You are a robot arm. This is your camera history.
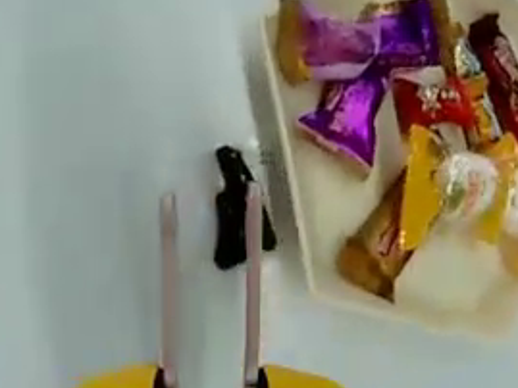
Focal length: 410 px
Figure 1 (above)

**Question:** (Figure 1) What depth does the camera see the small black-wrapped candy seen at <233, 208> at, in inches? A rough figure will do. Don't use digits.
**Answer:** seven inches

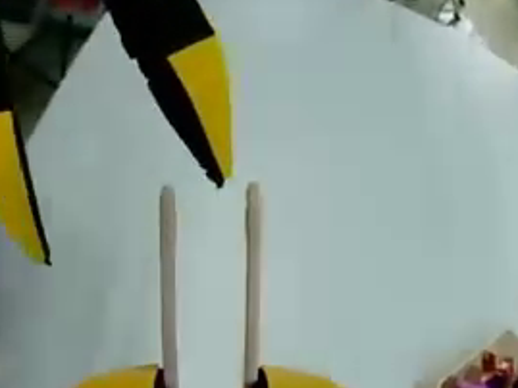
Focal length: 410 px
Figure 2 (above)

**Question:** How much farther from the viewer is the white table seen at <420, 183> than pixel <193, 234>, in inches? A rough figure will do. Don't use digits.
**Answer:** four inches

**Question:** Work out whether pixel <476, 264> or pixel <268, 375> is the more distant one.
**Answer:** pixel <476, 264>

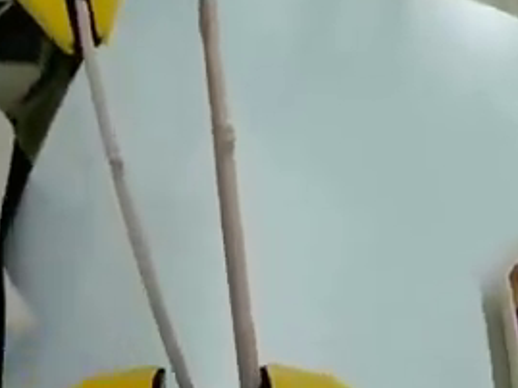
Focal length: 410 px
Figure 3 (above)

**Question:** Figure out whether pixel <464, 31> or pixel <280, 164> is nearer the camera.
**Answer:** pixel <280, 164>

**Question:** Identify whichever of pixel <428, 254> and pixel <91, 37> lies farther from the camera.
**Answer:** pixel <428, 254>

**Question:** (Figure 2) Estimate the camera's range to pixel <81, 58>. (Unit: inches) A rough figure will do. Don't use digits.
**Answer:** fifteen inches

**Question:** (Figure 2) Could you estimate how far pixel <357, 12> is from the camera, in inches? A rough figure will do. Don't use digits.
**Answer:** twenty-two inches

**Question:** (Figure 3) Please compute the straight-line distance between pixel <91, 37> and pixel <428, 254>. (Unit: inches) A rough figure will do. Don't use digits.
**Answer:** twelve inches

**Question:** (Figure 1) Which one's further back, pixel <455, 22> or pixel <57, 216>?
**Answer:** pixel <455, 22>

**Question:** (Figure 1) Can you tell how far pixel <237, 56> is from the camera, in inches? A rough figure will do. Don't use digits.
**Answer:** seven inches

